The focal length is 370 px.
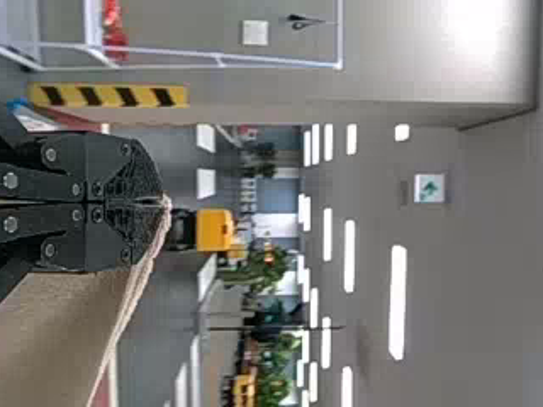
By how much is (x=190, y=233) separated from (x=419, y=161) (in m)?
2.92

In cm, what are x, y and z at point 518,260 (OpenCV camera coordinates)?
(145.1, 33.5, 208.9)

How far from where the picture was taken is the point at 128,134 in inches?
133.97

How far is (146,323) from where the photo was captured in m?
3.85

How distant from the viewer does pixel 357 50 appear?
189.6cm

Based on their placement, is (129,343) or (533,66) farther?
(129,343)

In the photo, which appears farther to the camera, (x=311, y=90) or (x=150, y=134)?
(x=150, y=134)

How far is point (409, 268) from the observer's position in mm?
3762

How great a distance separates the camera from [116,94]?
1928 millimetres

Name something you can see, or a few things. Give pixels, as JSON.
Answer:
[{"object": "towel", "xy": [53, 338]}]

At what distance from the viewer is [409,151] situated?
3.76m

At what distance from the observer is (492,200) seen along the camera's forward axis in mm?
2333

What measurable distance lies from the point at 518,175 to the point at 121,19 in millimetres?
2355

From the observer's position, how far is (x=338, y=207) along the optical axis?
24.996ft

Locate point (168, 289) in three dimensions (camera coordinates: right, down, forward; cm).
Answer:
(-128.8, 108.1, 468.1)

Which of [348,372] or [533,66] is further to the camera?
[348,372]

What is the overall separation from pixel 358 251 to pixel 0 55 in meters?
5.22

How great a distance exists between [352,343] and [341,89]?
5.45 meters
